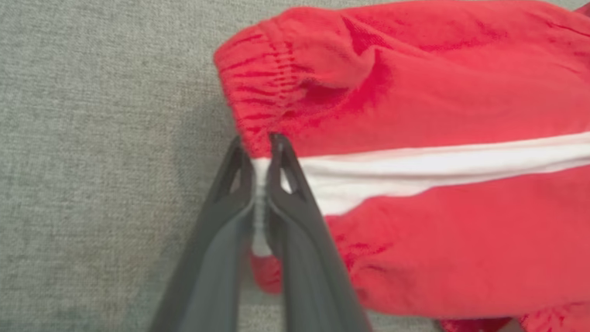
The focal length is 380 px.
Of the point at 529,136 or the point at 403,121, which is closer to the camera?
the point at 403,121

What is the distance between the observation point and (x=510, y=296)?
0.430 feet

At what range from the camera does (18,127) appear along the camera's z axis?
0.354ft

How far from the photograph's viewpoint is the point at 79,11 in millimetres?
128

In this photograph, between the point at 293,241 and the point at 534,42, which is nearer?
the point at 293,241

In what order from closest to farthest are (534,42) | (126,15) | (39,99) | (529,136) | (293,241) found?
(293,241) → (39,99) → (126,15) → (529,136) → (534,42)

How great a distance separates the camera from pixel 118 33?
0.13 m

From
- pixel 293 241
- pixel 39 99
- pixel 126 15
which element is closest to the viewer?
pixel 293 241

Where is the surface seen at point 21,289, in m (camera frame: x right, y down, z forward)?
(-0.074, 0.034, 0.098)

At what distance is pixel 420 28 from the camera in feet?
0.53

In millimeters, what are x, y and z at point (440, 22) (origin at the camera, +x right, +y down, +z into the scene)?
(63, -62, 164)

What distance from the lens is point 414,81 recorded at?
132 mm

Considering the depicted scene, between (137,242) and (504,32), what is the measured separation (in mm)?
182

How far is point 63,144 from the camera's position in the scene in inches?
4.42

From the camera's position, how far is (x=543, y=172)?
0.538 ft

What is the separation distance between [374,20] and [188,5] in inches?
3.02

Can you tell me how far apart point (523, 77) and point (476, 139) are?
37 millimetres

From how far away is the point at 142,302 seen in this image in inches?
4.33

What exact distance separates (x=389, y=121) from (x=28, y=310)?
122 millimetres

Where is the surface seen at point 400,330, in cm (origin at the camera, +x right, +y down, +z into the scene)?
(3.6, 5.7, 14.3)

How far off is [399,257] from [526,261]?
0.165ft

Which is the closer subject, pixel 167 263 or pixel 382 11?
pixel 167 263
